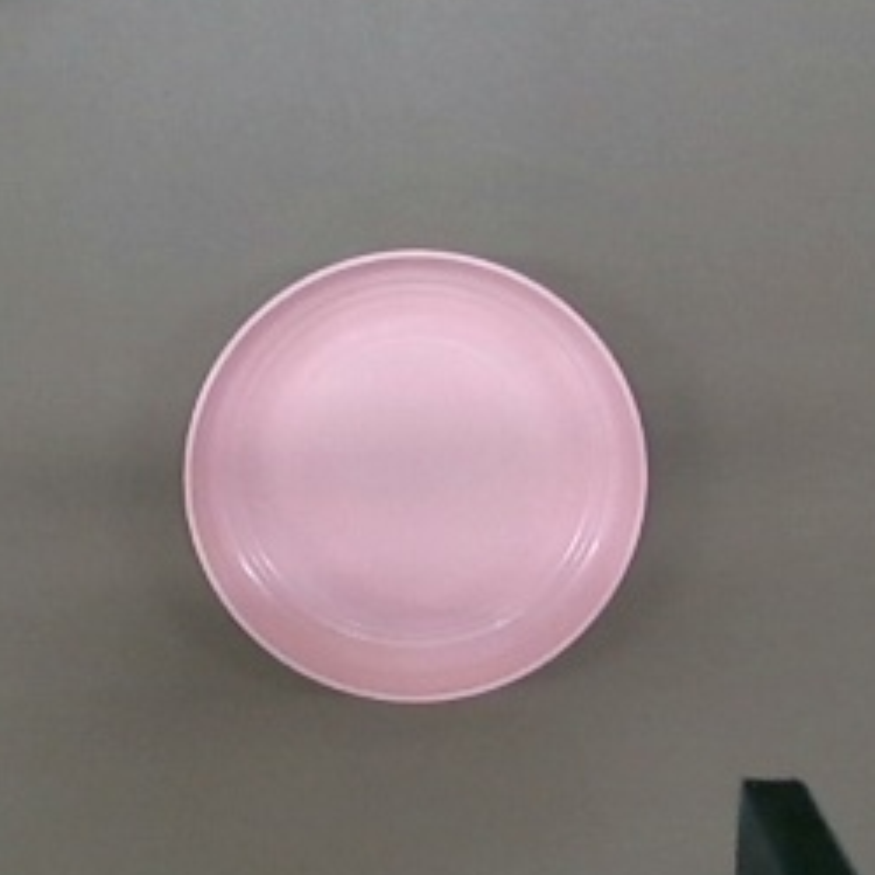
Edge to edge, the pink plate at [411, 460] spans 19.6 centimeters.
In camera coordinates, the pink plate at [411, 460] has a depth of 60.0 centimeters.
